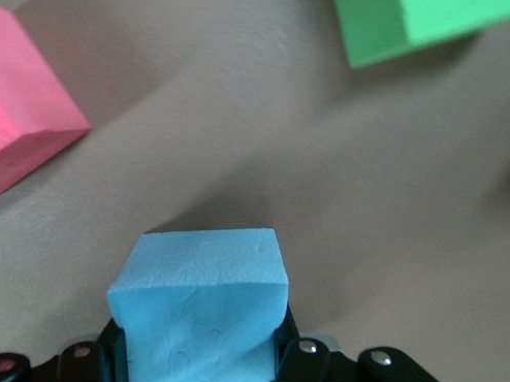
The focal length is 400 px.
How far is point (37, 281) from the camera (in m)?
0.185
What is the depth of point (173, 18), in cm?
16.9
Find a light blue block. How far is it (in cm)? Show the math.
Position in the image: (198, 298)
Edge pixels: (115, 320), (282, 320)
Apparent size = 282 - 115 = 167 px
Actual size: about 5.2 cm
Depth = focal length * actual size / apparent size = 400 * 5.2 / 167 = 12.5 cm
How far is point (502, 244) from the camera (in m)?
0.181
